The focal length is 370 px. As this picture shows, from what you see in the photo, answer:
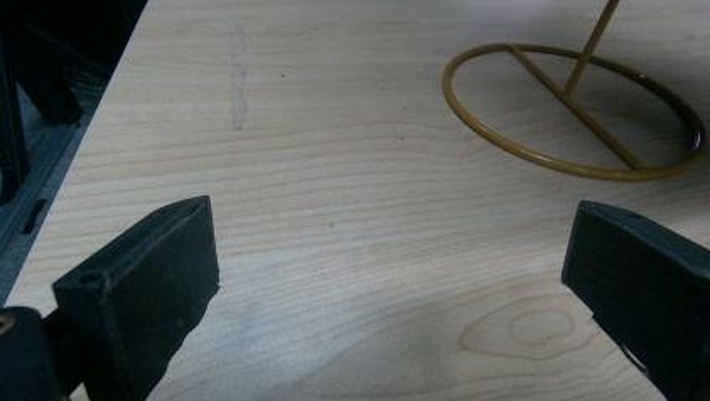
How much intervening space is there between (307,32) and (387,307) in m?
0.25

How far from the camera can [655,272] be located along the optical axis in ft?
0.21

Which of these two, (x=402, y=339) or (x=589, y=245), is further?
(x=402, y=339)

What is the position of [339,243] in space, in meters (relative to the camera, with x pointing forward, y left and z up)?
(0.155, 0.006, -0.018)

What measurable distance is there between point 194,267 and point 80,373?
2.8 cm

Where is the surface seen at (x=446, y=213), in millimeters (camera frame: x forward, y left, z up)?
(170, -42, -6)

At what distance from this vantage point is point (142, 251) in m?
0.07

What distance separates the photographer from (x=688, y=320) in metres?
0.06

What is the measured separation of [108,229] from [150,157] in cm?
4.9

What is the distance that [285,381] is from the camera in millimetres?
116

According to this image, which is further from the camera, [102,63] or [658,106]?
[102,63]

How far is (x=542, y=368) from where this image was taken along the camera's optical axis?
122 mm

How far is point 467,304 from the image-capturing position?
13.8cm

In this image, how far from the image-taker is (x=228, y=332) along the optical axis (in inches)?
4.97

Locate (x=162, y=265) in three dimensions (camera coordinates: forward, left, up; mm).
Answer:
(71, 37, -13)

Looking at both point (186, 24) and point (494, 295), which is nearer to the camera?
point (494, 295)

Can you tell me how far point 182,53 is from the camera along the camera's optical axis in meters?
0.27

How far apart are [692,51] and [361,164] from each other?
0.33 meters

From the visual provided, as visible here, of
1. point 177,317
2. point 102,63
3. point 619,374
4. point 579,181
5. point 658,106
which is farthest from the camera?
point 102,63

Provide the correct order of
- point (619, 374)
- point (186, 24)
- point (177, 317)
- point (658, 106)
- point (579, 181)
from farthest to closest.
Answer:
1. point (186, 24)
2. point (658, 106)
3. point (579, 181)
4. point (619, 374)
5. point (177, 317)

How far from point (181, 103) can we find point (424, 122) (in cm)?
14.9

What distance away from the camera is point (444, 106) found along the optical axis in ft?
0.77

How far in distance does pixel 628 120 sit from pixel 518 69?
8.2cm
